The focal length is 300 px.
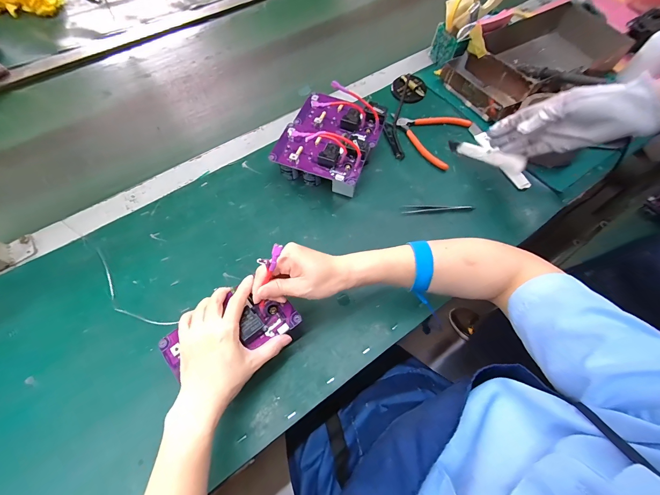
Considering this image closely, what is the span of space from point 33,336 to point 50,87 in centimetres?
53.2

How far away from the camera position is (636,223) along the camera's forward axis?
0.77 m

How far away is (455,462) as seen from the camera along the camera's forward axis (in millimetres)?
235

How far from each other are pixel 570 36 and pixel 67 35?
1.12 meters

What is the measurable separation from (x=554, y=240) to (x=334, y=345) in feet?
4.04

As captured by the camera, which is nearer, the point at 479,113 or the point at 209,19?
the point at 479,113

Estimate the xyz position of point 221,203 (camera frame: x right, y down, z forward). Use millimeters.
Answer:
(-173, -70, 482)

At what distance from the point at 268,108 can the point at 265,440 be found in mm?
559

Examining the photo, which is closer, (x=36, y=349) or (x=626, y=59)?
(x=36, y=349)

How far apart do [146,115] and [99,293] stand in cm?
35.8

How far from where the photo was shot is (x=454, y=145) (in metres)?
0.52

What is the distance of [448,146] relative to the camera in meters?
0.53

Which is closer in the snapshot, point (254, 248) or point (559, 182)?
point (254, 248)

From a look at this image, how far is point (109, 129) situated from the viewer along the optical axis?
0.56 meters

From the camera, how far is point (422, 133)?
0.55 metres

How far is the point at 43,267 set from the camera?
426 millimetres

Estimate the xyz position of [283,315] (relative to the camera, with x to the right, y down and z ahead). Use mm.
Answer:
(-54, 78, 347)

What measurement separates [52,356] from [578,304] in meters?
0.58

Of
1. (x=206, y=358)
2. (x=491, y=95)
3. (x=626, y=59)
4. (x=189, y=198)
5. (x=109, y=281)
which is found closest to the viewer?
(x=206, y=358)

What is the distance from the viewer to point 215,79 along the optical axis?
635 millimetres

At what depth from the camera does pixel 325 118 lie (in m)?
0.49

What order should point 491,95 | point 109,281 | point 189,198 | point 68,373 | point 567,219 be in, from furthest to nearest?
point 567,219 > point 491,95 > point 189,198 > point 109,281 > point 68,373

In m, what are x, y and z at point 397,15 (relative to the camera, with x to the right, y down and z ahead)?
(0.168, -0.576, 0.749)
